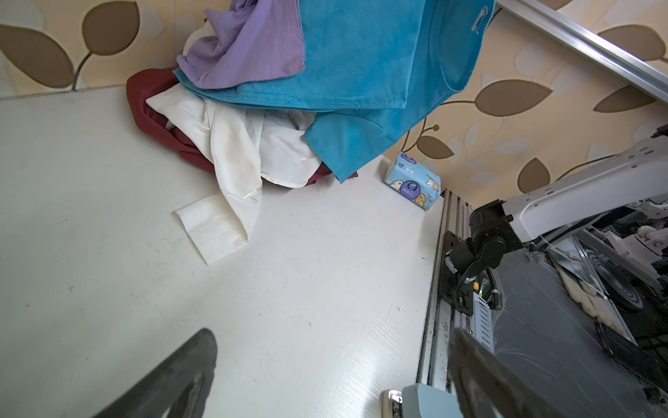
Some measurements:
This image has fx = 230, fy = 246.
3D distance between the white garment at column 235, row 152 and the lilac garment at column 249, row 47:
14.0 cm
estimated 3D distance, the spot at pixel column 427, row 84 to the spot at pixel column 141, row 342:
45.1 cm
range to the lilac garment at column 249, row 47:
33.1 cm
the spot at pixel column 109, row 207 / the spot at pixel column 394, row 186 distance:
53.8 cm
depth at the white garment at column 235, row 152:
36.8 cm
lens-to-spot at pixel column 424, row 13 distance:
30.1 cm
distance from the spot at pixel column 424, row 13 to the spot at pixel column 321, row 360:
43.2 cm
